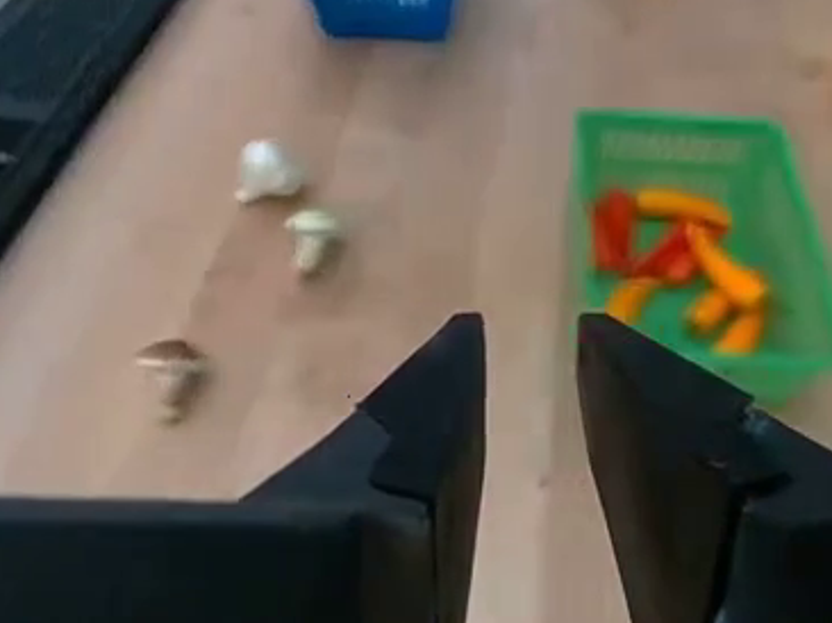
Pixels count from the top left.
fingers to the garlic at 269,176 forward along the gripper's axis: 298 millimeters
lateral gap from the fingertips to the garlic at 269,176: 120 millimeters left
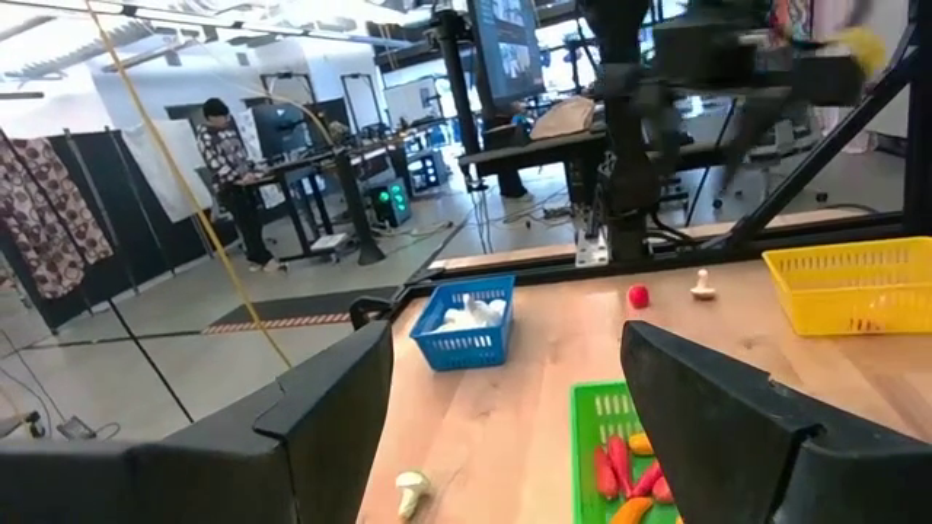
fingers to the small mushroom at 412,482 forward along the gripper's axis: 194 millimeters
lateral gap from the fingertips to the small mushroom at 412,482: 56 millimeters left
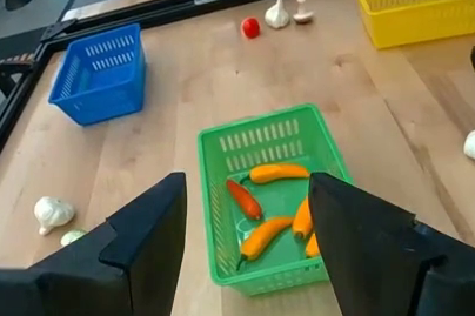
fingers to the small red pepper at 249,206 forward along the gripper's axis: 199 millimeters
